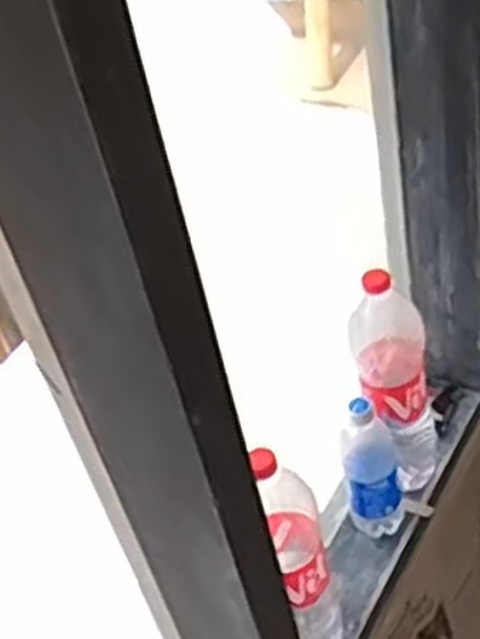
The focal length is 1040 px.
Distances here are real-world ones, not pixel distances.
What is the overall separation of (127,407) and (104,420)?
0.035m

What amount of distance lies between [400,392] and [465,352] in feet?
0.695

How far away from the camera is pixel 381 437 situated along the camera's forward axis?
1.174 m

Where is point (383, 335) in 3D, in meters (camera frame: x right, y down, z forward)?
(0.161, 0.018, 1.166)

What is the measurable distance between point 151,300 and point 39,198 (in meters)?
0.089

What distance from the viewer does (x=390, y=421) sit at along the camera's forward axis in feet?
3.883

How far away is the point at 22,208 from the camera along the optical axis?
649mm

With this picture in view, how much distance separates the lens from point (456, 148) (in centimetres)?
116.8

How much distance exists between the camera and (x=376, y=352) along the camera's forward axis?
3.895 ft

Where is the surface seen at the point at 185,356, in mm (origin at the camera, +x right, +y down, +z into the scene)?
(-35, 26, 708)

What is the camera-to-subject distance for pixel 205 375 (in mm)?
724

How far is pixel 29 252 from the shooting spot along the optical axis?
26.72 inches

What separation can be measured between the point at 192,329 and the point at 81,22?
0.704 ft

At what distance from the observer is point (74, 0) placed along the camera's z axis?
0.552 metres

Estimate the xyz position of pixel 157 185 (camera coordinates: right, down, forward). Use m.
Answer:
(-0.047, -0.077, 0.643)

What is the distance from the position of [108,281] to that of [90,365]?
0.089m

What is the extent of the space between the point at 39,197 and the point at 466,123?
639mm

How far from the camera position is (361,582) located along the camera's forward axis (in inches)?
47.95
